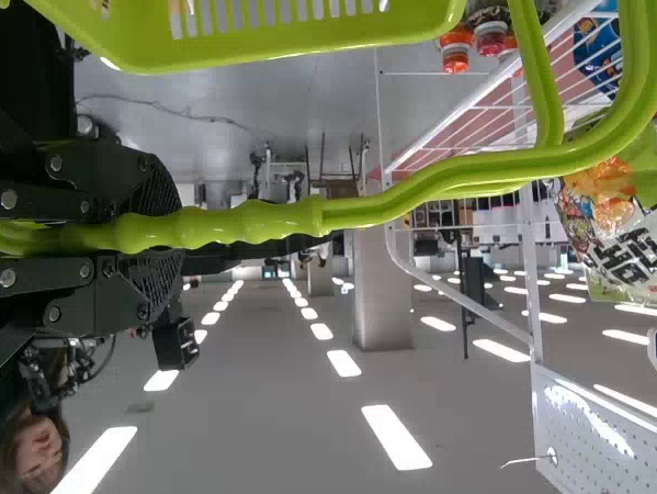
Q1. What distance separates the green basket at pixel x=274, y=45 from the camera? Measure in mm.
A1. It's roughly 298 millimetres from the lens.

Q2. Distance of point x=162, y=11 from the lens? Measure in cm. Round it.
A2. Approximately 30 centimetres.

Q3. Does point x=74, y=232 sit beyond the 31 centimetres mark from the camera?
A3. No

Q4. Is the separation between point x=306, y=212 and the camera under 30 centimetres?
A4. Yes

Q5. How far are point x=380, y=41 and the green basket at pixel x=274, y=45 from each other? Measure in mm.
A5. Around 73 millimetres, point to point.

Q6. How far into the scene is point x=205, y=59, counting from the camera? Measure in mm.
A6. The camera is 303 millimetres from point x=205, y=59.

